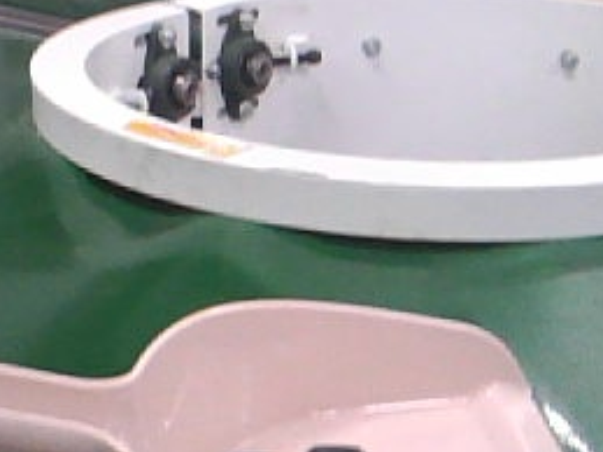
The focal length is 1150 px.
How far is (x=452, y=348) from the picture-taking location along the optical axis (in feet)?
1.51

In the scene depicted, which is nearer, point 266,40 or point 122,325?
point 122,325

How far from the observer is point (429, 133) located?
118.3cm

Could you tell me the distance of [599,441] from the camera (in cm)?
45.5

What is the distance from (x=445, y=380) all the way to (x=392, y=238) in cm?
17.7

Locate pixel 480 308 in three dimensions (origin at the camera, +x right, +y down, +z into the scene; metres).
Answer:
(0.087, 0.040, 0.561)

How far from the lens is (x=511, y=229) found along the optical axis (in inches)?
24.74

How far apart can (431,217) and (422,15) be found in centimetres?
59.2

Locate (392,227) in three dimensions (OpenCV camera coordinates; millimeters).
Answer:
(49, 1, 626)

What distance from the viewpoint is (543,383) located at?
49.5 cm

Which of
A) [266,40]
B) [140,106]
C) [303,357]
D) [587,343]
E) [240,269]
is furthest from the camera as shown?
[266,40]

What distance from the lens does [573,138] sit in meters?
1.14

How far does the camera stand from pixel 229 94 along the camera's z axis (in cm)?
110.0

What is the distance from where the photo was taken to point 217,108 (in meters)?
1.10

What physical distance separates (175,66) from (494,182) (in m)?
0.44

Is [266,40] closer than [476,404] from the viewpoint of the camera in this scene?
No

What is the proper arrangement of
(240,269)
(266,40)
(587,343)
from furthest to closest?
(266,40)
(240,269)
(587,343)

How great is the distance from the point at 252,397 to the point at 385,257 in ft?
0.69

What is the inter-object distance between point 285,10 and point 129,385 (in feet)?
2.70

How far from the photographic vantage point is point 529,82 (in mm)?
1159

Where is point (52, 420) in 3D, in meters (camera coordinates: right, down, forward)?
(-0.070, 0.055, 0.324)

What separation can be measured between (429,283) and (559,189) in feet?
0.31

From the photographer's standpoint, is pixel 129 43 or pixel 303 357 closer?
pixel 303 357
